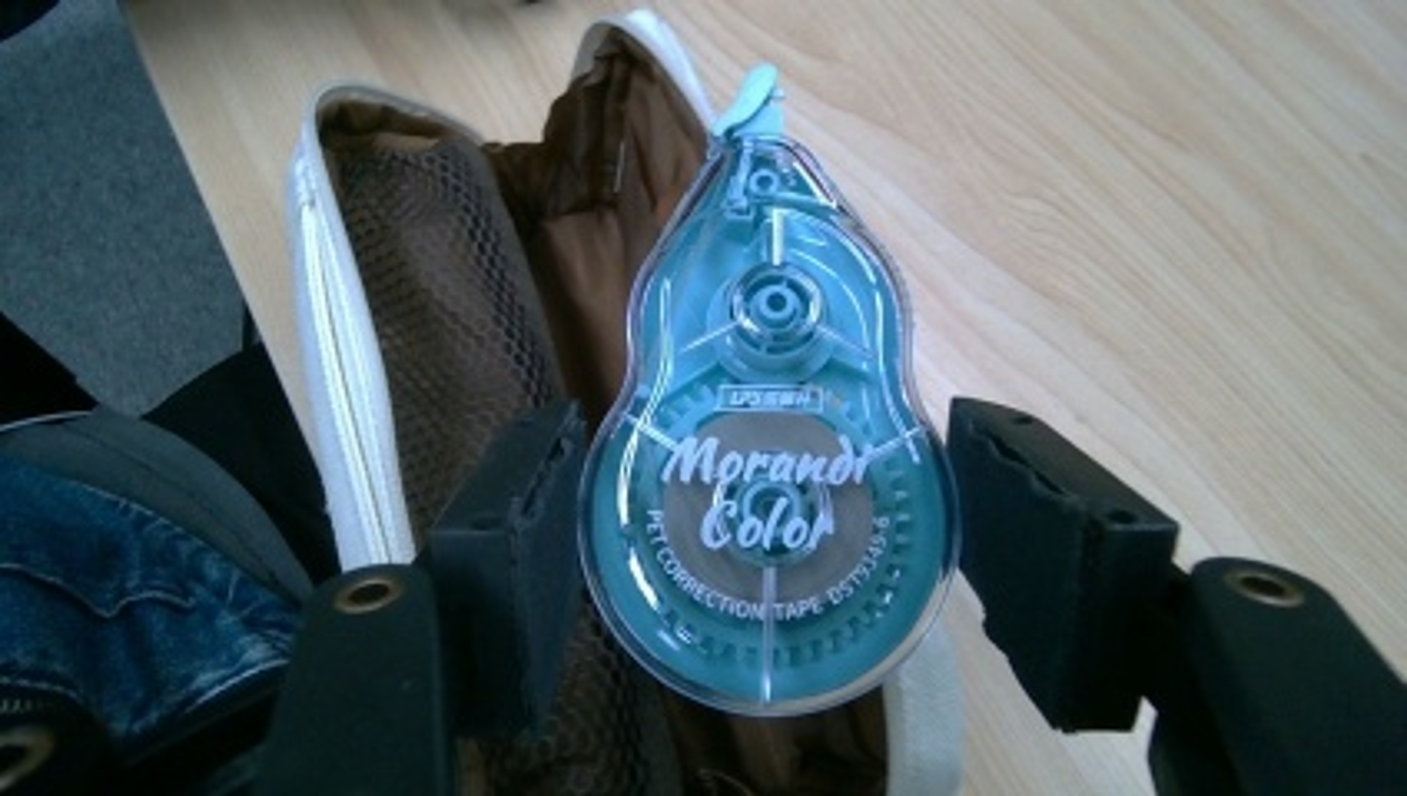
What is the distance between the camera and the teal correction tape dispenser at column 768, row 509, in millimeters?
80 millimeters
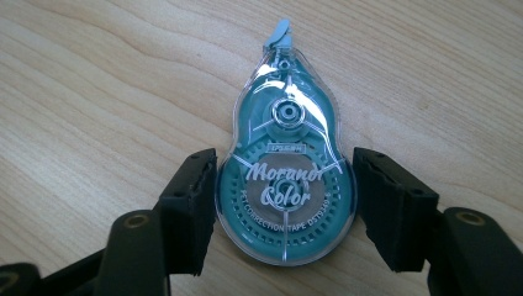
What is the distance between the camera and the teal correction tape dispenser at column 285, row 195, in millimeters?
79 millimeters
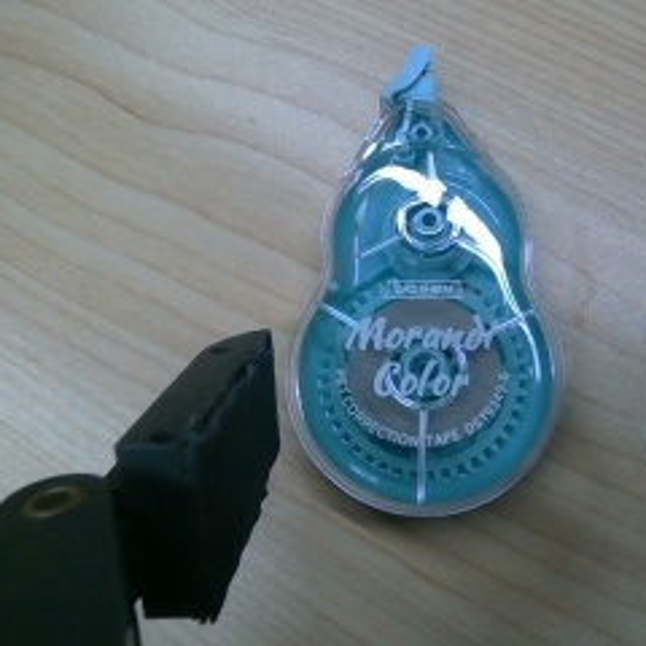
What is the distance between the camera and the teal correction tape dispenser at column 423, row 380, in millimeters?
107 millimeters
